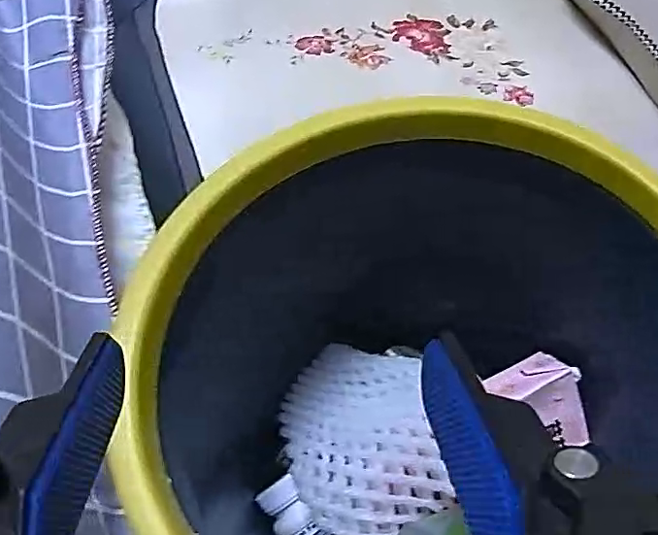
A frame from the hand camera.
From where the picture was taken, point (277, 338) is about 29.2 cm away.
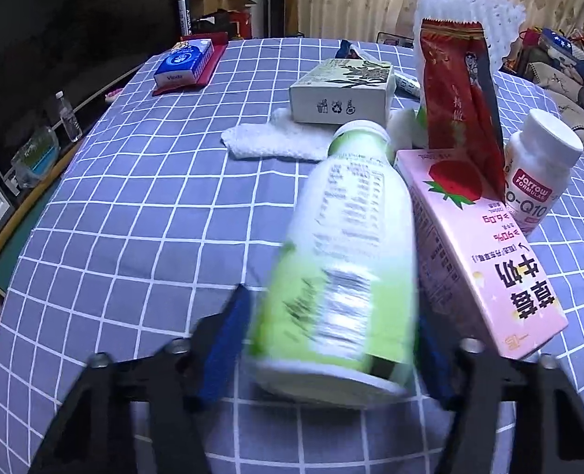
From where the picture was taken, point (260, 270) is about 14.5 cm away.
